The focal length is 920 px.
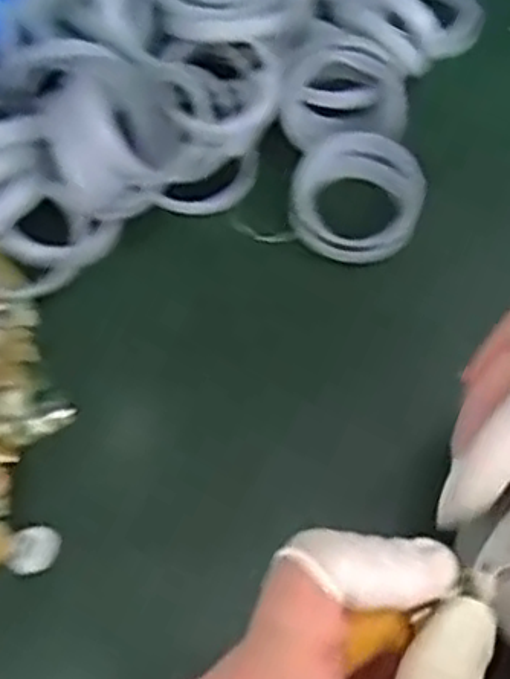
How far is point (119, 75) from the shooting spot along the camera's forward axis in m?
0.42

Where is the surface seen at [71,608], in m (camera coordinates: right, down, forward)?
(-0.069, 0.100, 0.372)

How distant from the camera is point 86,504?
15.16 inches

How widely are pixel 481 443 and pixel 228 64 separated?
0.24m

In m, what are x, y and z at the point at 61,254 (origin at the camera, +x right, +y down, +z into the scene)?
(-0.089, -0.040, 0.429)

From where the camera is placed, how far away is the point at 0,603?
374 millimetres

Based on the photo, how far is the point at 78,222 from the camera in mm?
431

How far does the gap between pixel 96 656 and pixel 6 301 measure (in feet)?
0.50

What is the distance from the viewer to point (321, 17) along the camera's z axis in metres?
0.49

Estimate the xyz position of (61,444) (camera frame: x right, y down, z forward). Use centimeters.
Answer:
(-7.9, 4.2, 39.5)

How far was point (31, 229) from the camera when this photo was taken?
43.3cm

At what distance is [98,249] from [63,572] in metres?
0.14

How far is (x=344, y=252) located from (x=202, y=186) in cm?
8.0

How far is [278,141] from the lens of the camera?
1.513ft

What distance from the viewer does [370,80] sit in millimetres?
454

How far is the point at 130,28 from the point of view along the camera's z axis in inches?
16.91
